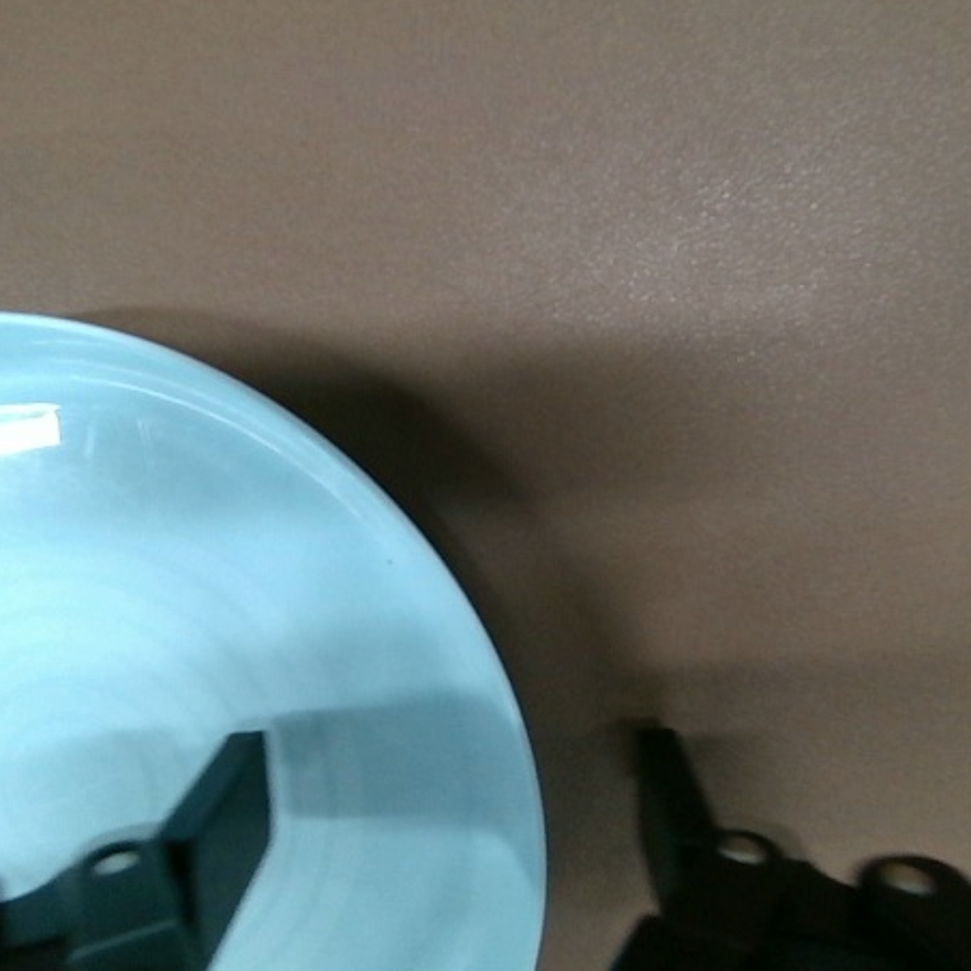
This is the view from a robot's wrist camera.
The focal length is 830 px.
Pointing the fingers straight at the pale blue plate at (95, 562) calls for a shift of 0.067 m left and 0.041 m up.
